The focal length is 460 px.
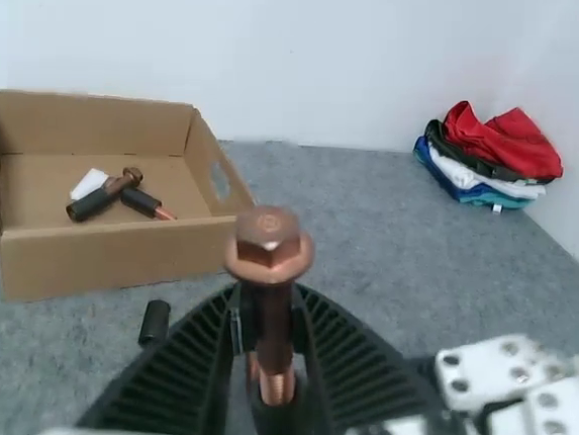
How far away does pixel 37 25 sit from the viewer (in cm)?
43.2

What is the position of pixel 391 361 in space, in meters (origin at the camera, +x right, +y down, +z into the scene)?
(0.021, 0.030, 0.094)

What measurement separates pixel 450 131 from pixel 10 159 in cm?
60.2

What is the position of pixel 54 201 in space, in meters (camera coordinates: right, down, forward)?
(-0.208, -0.014, 0.408)

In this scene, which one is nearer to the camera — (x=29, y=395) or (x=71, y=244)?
(x=29, y=395)

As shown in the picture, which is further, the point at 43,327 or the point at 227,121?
the point at 227,121

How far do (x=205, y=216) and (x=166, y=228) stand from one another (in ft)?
0.407

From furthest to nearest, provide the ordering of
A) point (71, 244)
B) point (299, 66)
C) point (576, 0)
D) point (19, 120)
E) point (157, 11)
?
1. point (576, 0)
2. point (299, 66)
3. point (157, 11)
4. point (19, 120)
5. point (71, 244)

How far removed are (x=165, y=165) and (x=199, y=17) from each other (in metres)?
0.161

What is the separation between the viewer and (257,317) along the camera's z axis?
0.384ft

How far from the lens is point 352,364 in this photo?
0.311 feet

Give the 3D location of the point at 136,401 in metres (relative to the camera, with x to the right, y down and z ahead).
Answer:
(-0.027, 0.033, 0.083)

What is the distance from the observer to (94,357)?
1.033ft

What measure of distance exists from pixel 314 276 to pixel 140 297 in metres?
0.168

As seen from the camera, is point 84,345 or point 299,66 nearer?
point 84,345

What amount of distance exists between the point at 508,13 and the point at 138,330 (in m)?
0.662

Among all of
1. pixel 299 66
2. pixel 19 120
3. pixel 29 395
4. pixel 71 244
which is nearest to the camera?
pixel 29 395

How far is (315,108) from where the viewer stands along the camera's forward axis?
0.631 m

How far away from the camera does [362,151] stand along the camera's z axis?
71.5 cm

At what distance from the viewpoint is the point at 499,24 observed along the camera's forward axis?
26.41 inches

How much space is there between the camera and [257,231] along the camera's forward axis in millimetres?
104

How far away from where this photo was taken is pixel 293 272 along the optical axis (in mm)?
107

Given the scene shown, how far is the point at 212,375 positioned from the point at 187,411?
10 mm
